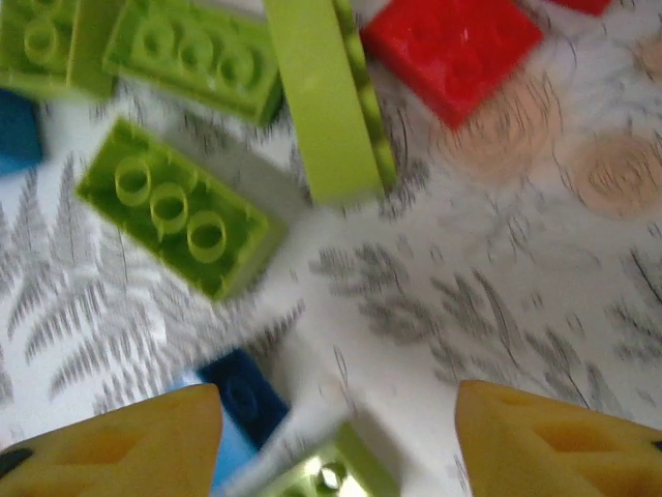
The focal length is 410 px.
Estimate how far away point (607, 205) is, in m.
0.125
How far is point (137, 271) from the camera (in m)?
0.153
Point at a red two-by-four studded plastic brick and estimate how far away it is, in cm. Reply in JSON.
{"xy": [451, 49], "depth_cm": 11.6}
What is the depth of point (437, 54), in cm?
11.7
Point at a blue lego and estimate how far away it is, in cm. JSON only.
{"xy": [19, 134], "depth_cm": 15.0}
